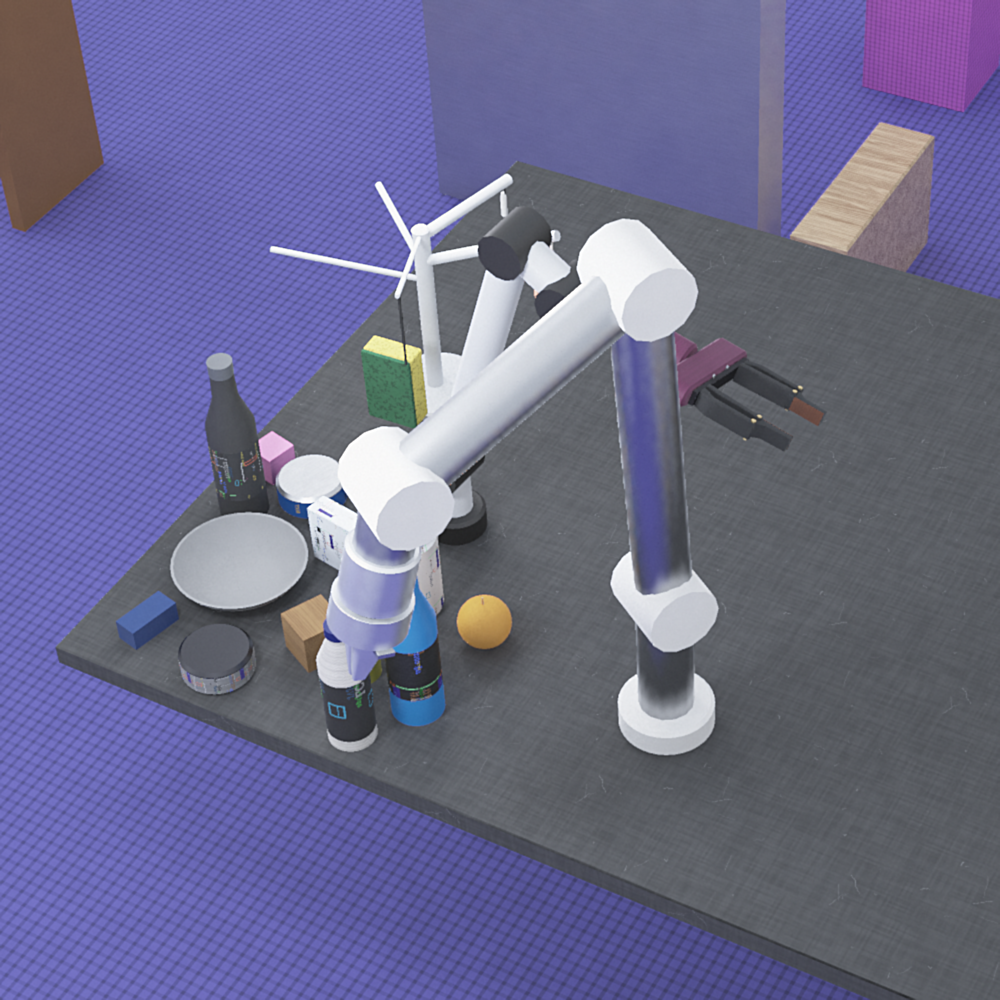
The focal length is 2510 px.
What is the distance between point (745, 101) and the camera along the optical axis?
163.82 inches

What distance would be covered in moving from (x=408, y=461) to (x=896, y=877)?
27.67 inches

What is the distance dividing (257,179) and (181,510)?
91.7 centimetres

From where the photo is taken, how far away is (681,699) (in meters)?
2.69

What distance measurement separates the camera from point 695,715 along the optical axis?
2706 mm

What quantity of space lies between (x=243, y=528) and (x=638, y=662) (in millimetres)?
565

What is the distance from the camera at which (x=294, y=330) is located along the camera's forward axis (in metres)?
4.40

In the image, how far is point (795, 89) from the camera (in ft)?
15.95

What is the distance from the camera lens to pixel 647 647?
8.650ft

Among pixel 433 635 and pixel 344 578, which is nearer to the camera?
pixel 344 578

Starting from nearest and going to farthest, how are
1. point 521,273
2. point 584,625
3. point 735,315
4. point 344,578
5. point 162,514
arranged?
point 344,578 < point 521,273 < point 584,625 < point 735,315 < point 162,514

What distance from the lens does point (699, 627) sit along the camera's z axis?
260.6 centimetres

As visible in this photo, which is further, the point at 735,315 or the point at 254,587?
the point at 735,315

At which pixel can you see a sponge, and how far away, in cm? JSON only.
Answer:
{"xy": [394, 382], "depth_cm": 300.9}

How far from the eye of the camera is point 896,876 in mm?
2573

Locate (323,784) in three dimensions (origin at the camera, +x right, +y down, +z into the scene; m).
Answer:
(-0.255, 0.410, 3.623)

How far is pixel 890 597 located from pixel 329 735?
0.66 meters

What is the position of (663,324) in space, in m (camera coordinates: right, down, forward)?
(0.151, -0.162, 2.314)
